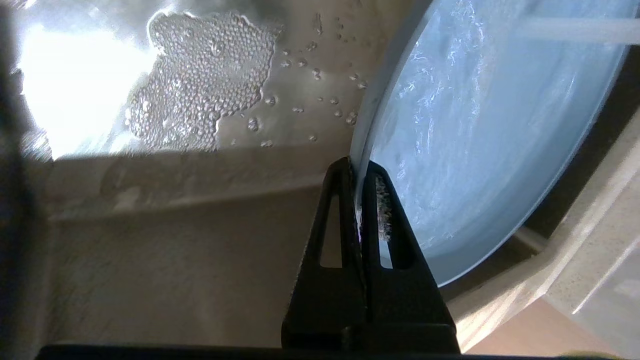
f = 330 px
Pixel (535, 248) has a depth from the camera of 385 millimetres.
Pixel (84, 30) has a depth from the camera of 206 millimetres.
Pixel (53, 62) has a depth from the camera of 205 millimetres.
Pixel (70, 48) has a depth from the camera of 206 millimetres.
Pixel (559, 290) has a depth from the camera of 454 millimetres.
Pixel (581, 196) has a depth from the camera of 368 millimetres.
